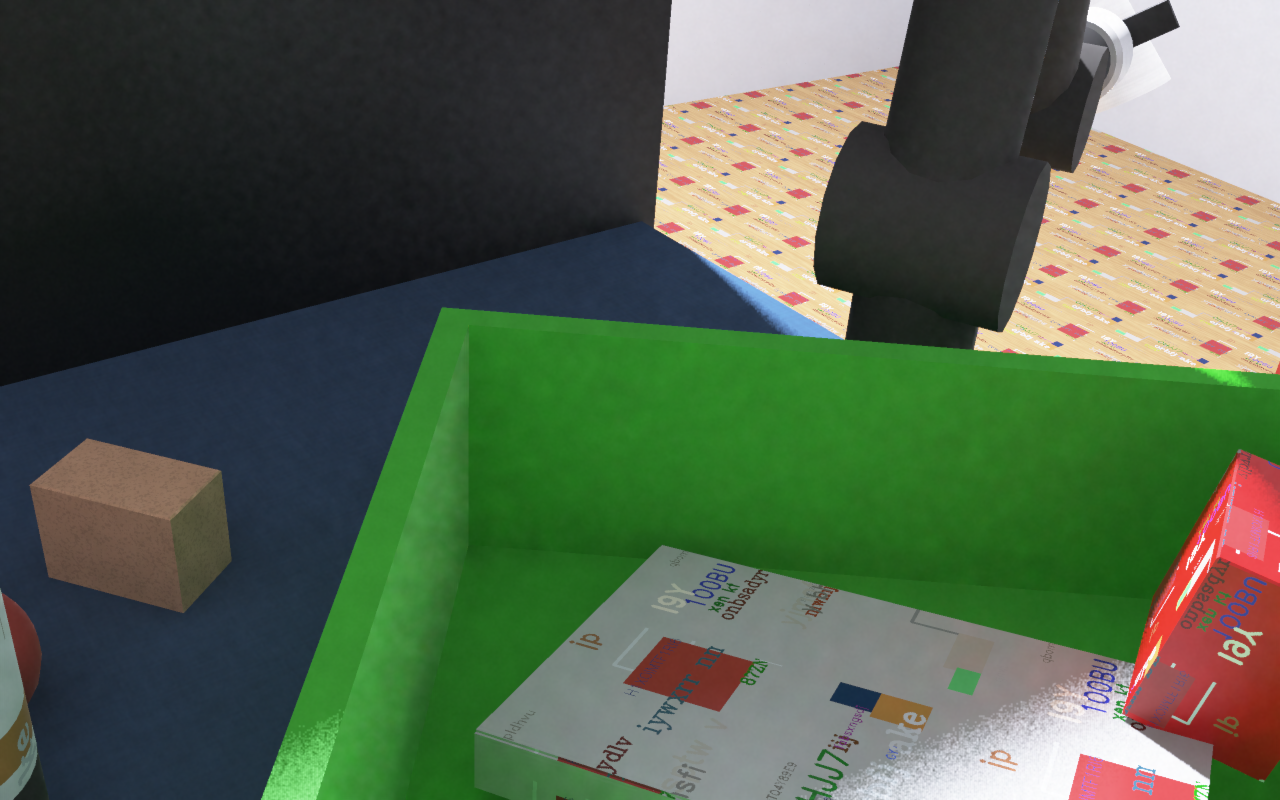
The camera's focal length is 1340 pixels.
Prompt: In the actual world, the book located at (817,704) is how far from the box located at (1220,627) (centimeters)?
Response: roughly 14.0 centimeters

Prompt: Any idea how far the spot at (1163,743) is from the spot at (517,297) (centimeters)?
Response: roughly 49.6 centimeters

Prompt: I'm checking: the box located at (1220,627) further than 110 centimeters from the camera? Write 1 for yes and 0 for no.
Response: 0

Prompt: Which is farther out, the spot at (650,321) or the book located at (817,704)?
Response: the spot at (650,321)

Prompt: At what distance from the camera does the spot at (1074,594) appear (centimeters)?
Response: roughly 62.6 centimeters

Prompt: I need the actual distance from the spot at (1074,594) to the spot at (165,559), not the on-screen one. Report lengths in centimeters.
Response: roughly 40.9 centimeters

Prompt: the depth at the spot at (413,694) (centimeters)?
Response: roughly 49.5 centimeters

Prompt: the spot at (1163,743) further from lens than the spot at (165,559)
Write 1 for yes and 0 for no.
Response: 0

